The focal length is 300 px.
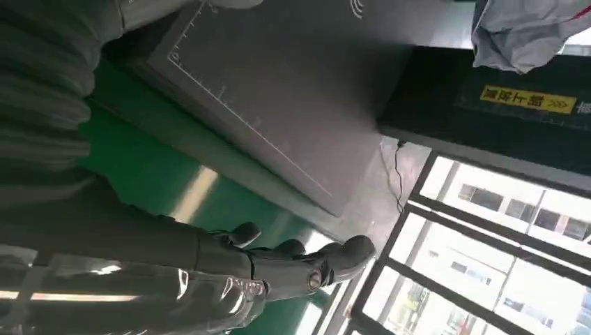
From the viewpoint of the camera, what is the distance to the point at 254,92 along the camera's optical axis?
0.265 metres

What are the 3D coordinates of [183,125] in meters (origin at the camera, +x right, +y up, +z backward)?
(-0.098, 0.039, -0.262)

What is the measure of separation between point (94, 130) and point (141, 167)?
47 mm

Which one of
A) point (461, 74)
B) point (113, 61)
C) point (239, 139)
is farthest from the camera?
point (461, 74)

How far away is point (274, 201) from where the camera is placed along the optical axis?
1.312 ft

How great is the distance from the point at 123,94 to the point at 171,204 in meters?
0.112

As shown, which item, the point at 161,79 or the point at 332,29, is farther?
the point at 332,29

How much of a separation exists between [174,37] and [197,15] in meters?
0.023

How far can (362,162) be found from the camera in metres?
0.472

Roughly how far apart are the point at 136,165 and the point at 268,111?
124mm

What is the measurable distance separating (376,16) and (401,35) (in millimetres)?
81

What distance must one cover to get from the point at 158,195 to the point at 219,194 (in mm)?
70

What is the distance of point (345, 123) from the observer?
0.397 metres

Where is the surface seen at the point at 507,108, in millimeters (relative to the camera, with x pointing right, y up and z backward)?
(261, 76, -370)

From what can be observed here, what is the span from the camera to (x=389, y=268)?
2933mm

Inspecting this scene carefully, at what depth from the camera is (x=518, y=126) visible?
0.357m

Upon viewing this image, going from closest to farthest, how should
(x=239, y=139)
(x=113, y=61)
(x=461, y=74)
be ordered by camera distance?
(x=113, y=61), (x=239, y=139), (x=461, y=74)

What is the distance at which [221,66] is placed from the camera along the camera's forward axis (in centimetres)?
23.1

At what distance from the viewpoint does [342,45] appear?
1.101ft

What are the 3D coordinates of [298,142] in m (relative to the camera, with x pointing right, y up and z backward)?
(0.003, 0.031, -0.336)

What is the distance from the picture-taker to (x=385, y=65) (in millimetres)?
422

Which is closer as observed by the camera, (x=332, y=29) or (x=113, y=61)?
(x=113, y=61)

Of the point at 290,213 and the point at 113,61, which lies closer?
the point at 113,61
